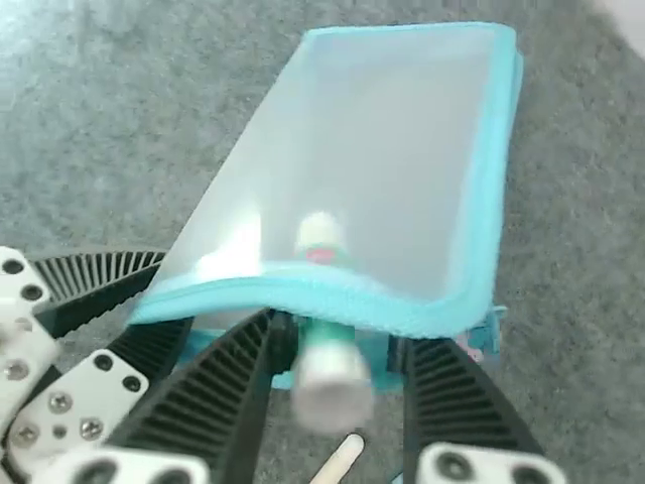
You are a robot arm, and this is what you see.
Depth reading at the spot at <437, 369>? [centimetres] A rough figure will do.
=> approx. 10 cm
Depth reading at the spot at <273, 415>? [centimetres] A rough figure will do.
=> approx. 27 cm
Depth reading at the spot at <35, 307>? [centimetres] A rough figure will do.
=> approx. 15 cm
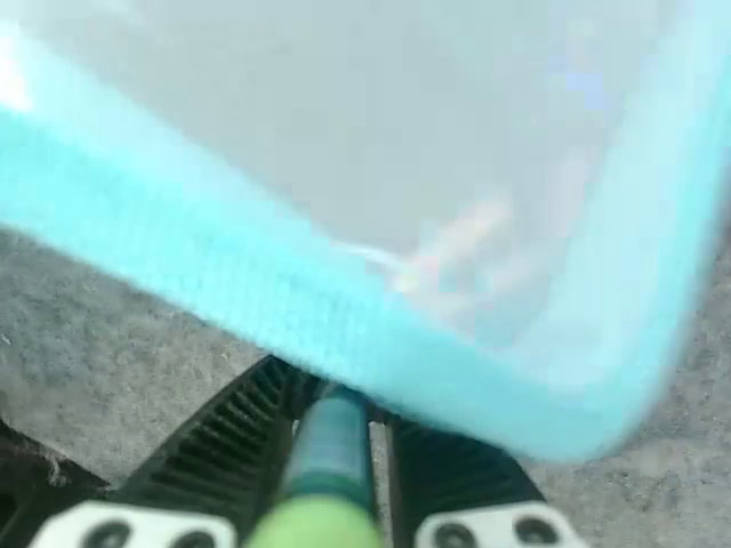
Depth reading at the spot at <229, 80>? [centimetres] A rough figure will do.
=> approx. 17 cm
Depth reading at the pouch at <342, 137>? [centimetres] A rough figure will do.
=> approx. 18 cm
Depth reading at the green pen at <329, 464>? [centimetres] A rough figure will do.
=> approx. 9 cm
